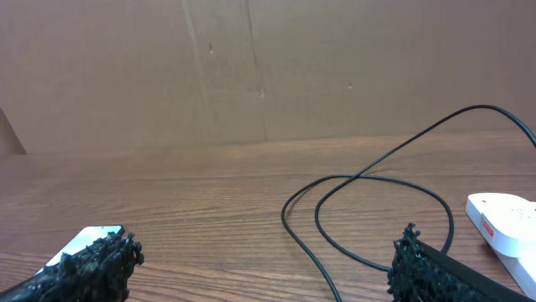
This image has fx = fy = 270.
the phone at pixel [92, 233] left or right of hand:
left
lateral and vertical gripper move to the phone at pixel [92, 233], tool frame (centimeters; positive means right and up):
[-27.2, -22.3]
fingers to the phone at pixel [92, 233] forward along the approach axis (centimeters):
25.5
